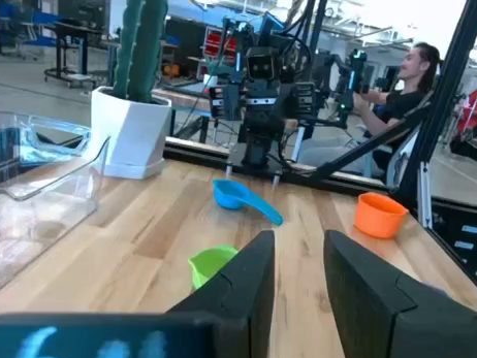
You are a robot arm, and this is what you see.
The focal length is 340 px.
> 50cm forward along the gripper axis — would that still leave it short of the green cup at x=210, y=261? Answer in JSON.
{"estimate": false}
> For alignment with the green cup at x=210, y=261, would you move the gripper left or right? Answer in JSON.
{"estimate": "left"}
